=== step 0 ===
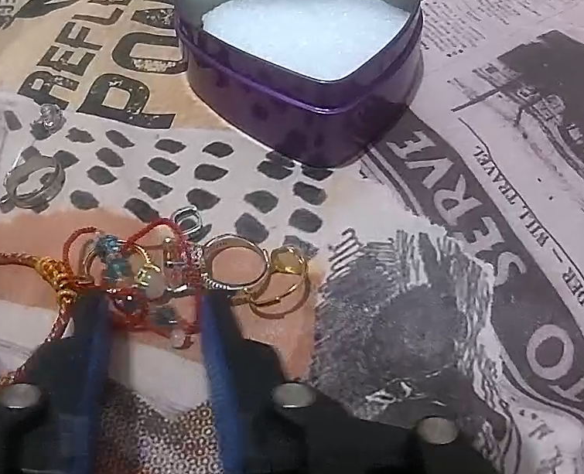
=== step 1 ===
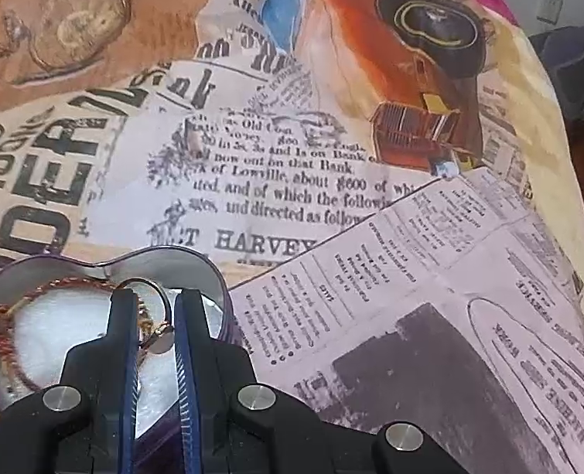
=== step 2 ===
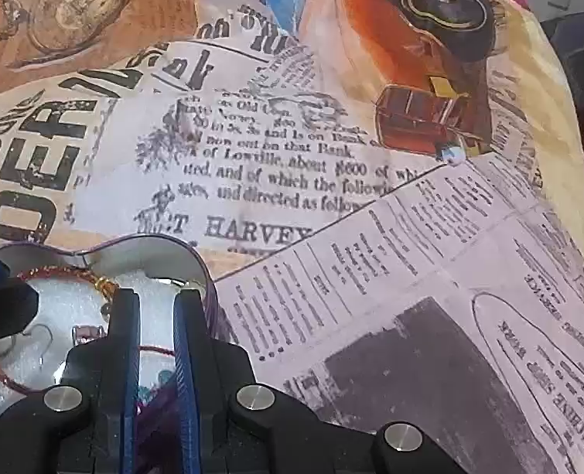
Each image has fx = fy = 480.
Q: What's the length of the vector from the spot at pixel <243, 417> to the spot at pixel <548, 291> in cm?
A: 17.0
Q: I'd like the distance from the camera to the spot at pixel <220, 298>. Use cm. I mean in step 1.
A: 16.9
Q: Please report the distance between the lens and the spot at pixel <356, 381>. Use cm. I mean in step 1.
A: 18.1
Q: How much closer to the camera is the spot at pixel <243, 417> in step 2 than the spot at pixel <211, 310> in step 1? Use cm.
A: 9.0
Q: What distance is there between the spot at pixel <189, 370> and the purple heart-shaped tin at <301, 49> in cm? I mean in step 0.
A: 11.4
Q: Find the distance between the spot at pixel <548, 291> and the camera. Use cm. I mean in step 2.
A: 19.4
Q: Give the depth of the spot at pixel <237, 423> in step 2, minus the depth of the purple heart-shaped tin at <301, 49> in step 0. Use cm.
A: -8.2
